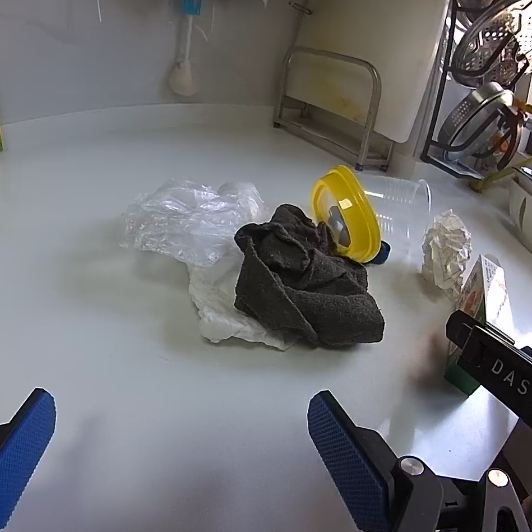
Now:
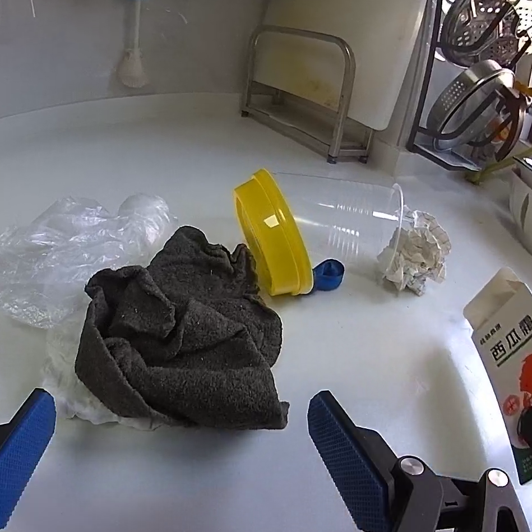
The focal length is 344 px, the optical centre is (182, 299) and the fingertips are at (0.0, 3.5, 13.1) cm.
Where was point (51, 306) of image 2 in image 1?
[206, 250]
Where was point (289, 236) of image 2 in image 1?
[366, 213]
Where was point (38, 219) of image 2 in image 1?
[160, 191]
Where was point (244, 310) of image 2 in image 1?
[340, 262]
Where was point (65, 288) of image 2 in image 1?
[213, 238]
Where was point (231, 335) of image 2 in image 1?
[339, 275]
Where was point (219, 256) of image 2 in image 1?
[313, 227]
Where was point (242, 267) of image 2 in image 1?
[325, 238]
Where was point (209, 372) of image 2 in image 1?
[336, 295]
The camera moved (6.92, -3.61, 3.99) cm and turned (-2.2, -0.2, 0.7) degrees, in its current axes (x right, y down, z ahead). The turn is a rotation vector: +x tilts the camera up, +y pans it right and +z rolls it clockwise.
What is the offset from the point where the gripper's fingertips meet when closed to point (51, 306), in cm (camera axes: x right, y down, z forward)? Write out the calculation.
In image 1: (206, 250)
Lens distortion: small
Without the rotation = (206, 250) rotated by (2.2, 0.2, -0.7) degrees = (207, 236)
Shift in x = 207 − 51 = 156 px
Pixels from centre = 207 − 182 = 25 px
Depth = (focal length × move right − pixels from centre × move ahead) / shift = (344 × 6.92 − 25 × 3.99) / 156 = (2380.48 − 99.75) / 156 = 2280.73 / 156 = 14.6 cm
Right of the camera ≈ -5.9 cm
Down from the camera ≈ 0.3 cm
From the fingertips = (right, down, depth) − fingertips = (-5.9, 0.3, 14.6) − (0.0, 3.5, 13.1) = (-5.9, -3.2, 1.5) cm
Between the fingers? no
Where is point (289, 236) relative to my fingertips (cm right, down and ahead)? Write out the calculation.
In image 1: (366, 213)
Lens distortion: too large to triangulate
Estimated depth ≈ 15.5 cm
Right of the camera ≈ 5.0 cm
Down from the camera ≈ -3.0 cm
From the fingertips = (right, down, depth) − fingertips = (5.0, -3.0, 15.5) − (0.0, 3.5, 13.1) = (5.0, -6.5, 2.4) cm
Between the fingers? no
